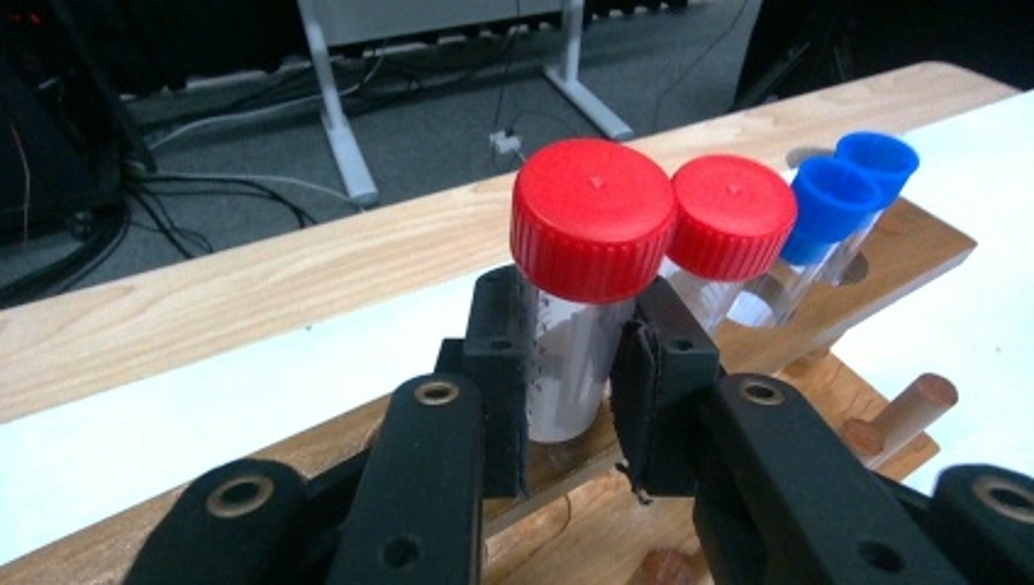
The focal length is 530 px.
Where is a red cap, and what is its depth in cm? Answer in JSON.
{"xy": [593, 201], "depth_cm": 6.2}
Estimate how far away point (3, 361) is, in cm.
24.4
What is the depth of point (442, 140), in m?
1.519
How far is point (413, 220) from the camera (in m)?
0.321
